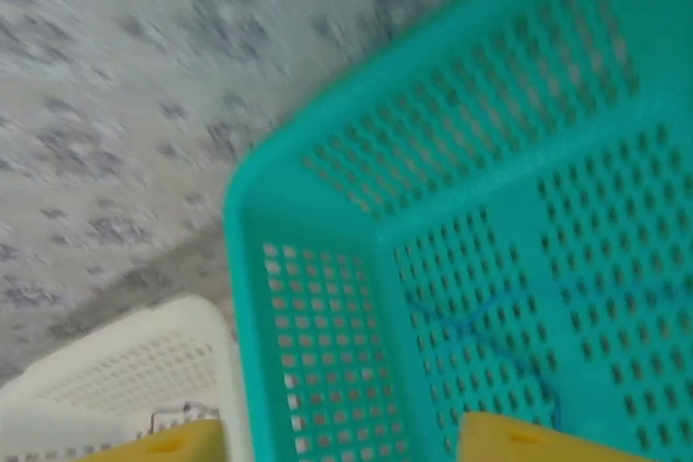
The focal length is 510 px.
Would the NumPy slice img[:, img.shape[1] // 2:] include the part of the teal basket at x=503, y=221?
yes
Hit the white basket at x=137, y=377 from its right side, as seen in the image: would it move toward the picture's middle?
no
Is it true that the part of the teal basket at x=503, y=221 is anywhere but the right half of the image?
no
